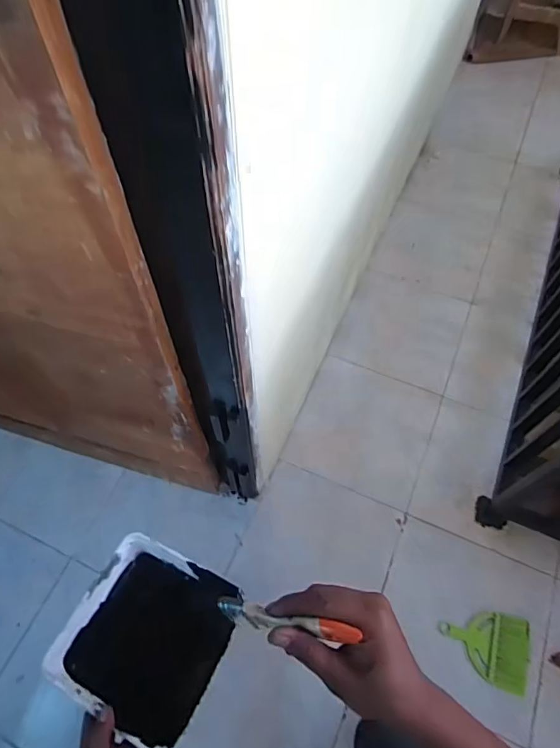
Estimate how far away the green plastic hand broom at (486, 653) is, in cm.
117.2
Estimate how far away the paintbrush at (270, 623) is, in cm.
41.6
